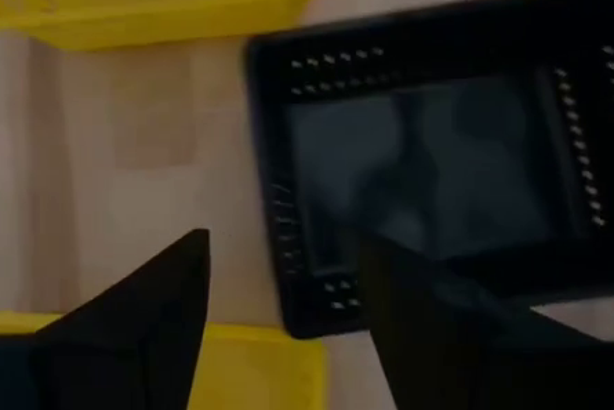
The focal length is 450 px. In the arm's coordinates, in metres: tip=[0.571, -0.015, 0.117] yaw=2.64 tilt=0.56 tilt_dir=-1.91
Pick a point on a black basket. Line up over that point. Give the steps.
Black basket: pixel (469, 173)
Spot straight below the gripper: (295, 262)
Gap right in the picture ≈ 0.089 m
Gap up in the picture ≈ 0.044 m
Picture right, in the arm's axes = (cos(yaw), sin(yaw)) = (cos(2.64), sin(2.64)) = (-0.877, 0.481)
Picture up, in the arm's axes = (-sin(yaw), cos(yaw)) = (-0.481, -0.877)
Move = gap right · picture right + gap up · picture up = 0.089 · (-0.877, 0.481) + 0.044 · (-0.481, -0.877) = (-0.099, 0.004) m
Target = tip + move = (0.571, -0.015) + (-0.099, 0.004) = (0.472, -0.011) m
Distance to move = √((-0.099)² + 0.004²) = 0.099 m
Lined up to begin with (within 0.02 m)? 0.099 ≥ 0.02, so no
